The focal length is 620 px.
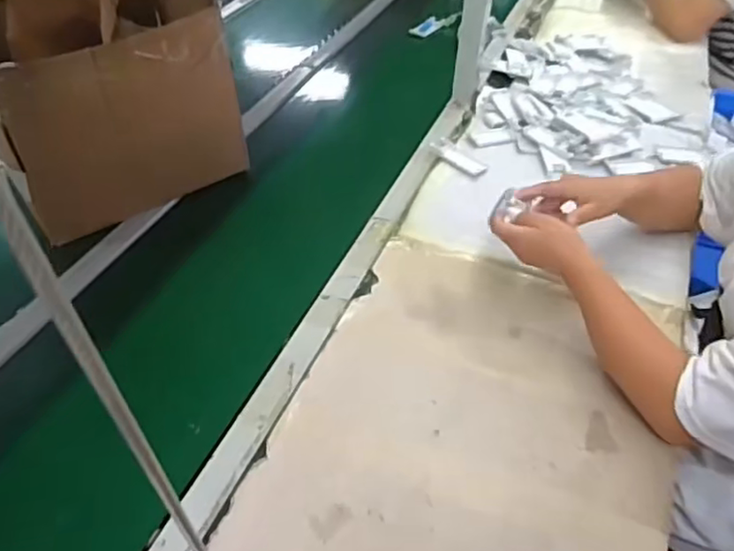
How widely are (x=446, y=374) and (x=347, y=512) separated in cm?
21.2

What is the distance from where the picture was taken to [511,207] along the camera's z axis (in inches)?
30.59

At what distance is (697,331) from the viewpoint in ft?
2.78

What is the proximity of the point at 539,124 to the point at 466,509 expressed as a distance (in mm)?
736

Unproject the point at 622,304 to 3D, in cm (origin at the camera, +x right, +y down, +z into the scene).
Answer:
(27.7, 3.2, 69.4)

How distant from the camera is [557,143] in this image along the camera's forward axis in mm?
1082

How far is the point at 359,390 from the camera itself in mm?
720

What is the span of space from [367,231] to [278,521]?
1.537 feet

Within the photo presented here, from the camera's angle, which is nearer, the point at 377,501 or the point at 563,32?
the point at 377,501

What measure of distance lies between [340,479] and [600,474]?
0.27 m

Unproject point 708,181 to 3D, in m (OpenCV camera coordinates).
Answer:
(0.466, -0.128, 0.888)

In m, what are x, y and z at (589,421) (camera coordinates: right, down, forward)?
(0.244, 0.162, 0.694)

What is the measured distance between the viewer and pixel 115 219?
3.064 feet

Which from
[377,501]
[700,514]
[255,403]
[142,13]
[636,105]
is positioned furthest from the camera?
[636,105]

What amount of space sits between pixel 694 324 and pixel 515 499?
404mm

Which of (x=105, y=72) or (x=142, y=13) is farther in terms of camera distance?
(x=142, y=13)

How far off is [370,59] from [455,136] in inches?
18.07

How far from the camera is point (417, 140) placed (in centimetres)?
112.5

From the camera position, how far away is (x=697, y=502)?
766 millimetres

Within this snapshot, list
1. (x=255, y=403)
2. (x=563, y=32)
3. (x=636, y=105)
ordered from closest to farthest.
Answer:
(x=255, y=403), (x=636, y=105), (x=563, y=32)

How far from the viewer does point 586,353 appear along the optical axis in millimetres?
736

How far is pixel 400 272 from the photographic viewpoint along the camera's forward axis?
866mm
